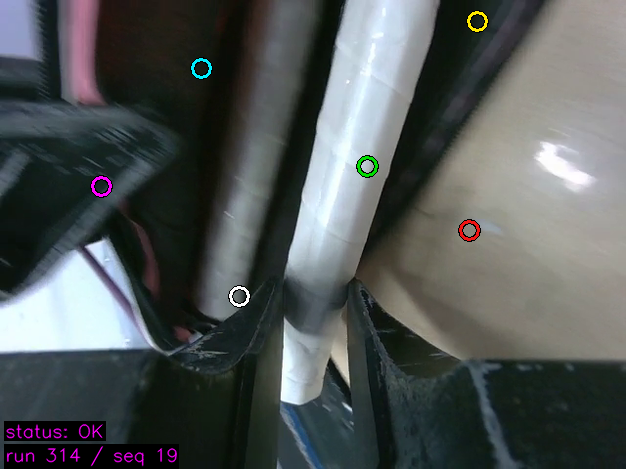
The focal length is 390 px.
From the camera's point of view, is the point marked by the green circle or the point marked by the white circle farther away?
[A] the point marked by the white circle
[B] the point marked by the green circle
A
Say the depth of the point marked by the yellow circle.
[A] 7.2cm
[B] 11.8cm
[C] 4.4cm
B
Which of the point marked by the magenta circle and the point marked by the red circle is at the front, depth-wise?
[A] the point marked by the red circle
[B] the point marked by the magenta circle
B
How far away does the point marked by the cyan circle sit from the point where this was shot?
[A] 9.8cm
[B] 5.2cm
A
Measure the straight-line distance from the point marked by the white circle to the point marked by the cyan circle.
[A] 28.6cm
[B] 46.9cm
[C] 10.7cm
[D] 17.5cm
C
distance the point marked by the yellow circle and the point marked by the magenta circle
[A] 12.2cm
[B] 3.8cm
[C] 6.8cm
A
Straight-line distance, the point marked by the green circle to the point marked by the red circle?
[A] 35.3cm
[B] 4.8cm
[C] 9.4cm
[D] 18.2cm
B
